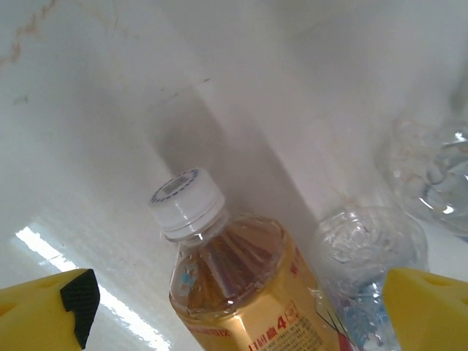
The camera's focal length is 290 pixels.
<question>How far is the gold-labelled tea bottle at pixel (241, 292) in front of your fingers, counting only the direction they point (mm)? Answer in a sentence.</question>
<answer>The axial distance from the jaws to the gold-labelled tea bottle at pixel (241, 292) is 14 millimetres.</answer>
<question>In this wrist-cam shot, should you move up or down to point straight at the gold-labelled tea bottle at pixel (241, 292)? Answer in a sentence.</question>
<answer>To be aimed dead at the gold-labelled tea bottle at pixel (241, 292), I should move in my camera view down.</answer>
